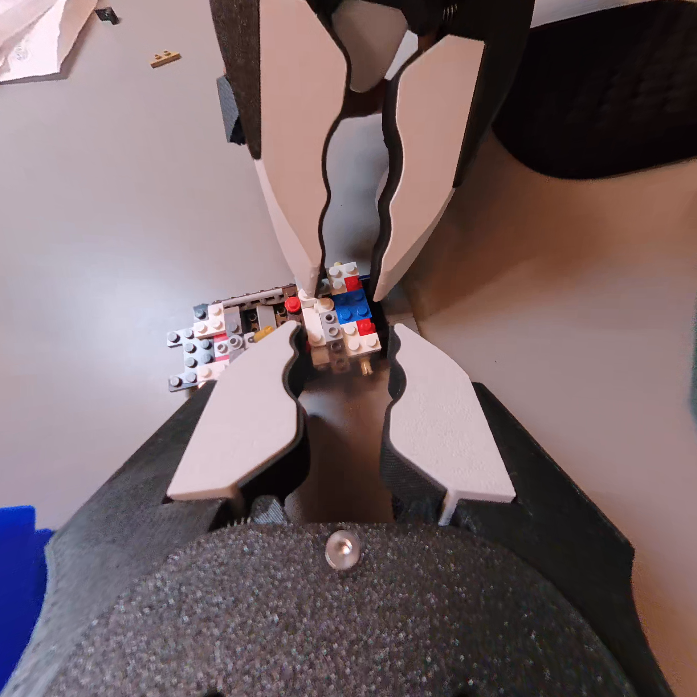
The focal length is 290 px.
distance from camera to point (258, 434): 7.4 cm
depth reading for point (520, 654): 3.9 cm
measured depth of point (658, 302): 15.5 cm
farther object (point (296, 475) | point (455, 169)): Point (455, 169)
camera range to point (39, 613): 10.4 cm
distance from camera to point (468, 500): 6.1 cm
